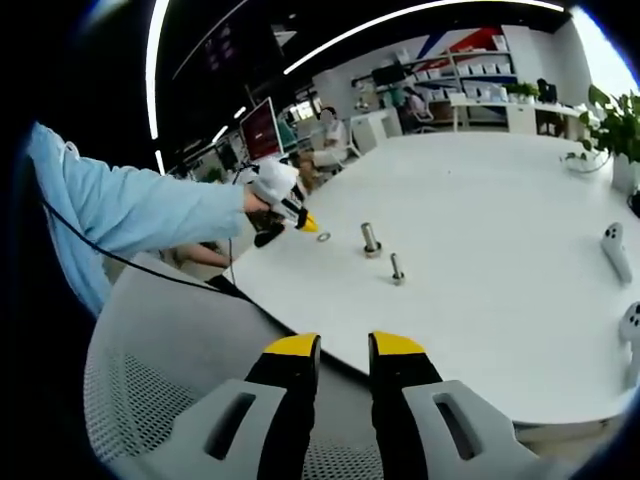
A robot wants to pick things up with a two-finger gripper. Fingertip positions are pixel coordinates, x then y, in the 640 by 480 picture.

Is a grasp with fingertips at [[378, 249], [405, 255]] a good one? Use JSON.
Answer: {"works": false, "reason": "misses"}

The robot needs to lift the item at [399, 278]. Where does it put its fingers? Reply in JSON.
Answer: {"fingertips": [[389, 277], [404, 261]]}

